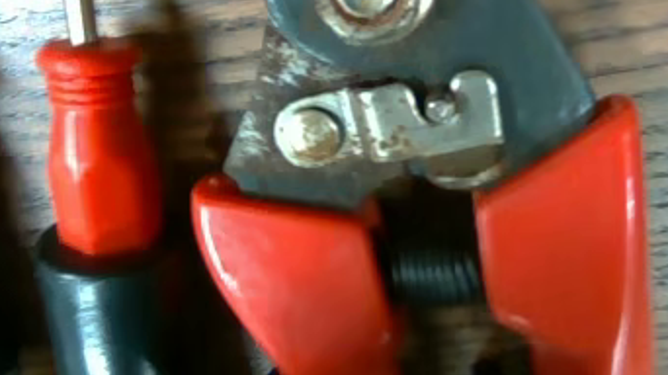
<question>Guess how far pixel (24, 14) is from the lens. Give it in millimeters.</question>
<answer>79 mm</answer>
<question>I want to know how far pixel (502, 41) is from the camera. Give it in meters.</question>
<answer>0.061 m</answer>
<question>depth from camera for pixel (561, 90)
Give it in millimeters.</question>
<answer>62 mm</answer>
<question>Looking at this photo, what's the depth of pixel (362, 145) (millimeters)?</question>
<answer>68 mm</answer>
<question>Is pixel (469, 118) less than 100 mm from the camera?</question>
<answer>yes</answer>
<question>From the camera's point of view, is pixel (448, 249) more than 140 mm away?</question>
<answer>no</answer>
